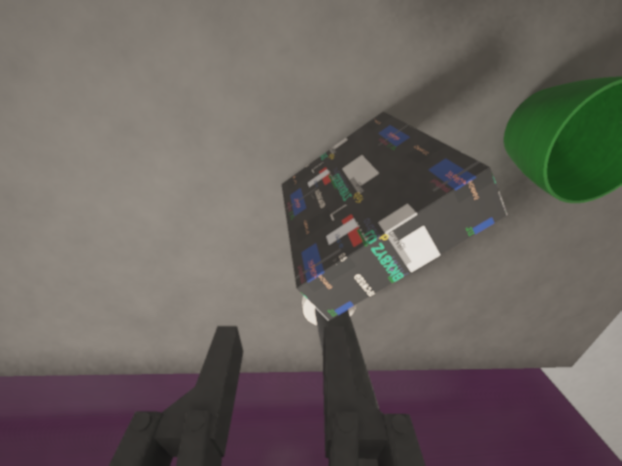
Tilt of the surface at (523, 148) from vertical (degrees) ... 11°
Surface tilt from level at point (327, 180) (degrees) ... 90°
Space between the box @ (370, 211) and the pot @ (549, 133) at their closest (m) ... 0.128 m
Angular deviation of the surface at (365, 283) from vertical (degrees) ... 90°
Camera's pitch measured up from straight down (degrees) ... 32°
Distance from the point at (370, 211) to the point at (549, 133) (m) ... 0.241 m
